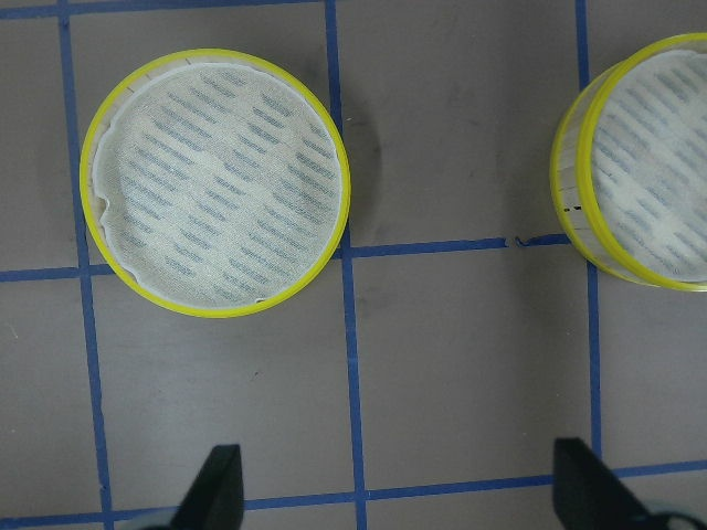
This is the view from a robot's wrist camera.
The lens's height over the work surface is 0.485 m.
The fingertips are 0.330 m off the work surface.
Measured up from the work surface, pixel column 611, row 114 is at 0.024 m.
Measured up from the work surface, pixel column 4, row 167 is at 0.000 m.
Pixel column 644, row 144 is 0.024 m above the work surface.
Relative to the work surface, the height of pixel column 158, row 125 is 0.030 m.
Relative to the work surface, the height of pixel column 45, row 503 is 0.000 m.
